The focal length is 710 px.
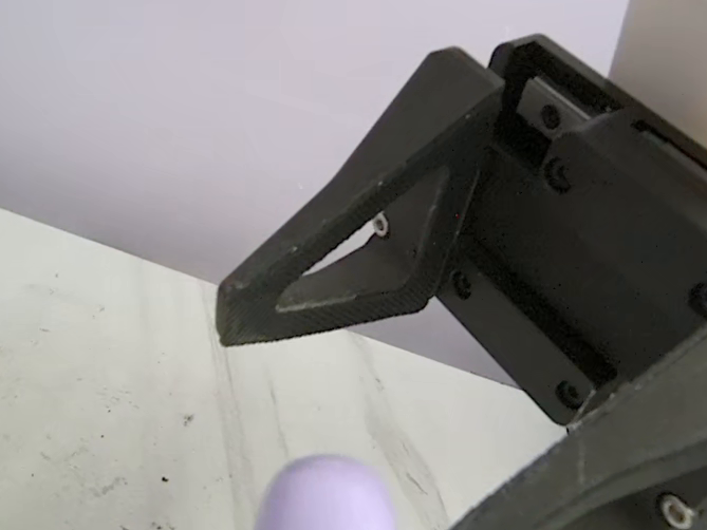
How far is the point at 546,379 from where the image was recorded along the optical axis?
0.608 ft

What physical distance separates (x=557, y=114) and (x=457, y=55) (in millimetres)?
30

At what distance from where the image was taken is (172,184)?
0.725m

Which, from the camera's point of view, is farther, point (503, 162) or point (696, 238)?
point (503, 162)

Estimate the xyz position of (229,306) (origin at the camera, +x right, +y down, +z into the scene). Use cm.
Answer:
(-2.6, 0.8, 14.6)

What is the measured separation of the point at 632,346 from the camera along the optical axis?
171 millimetres

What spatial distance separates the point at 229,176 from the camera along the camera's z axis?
714 mm

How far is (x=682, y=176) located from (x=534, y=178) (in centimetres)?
3.5

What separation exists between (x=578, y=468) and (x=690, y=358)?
0.028 meters

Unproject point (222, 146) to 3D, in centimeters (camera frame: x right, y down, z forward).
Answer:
(-13.1, -10.9, 70.3)

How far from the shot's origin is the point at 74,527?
15.62 inches

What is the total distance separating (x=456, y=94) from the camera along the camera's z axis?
6.44 inches

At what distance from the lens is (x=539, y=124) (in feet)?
0.590

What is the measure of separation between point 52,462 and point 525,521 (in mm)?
389

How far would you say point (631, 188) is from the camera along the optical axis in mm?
152

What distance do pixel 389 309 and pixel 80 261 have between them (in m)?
0.522

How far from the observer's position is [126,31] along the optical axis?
2.212 ft

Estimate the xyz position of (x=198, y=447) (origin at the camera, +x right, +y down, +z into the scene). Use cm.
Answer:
(-10.7, 11.7, 48.3)
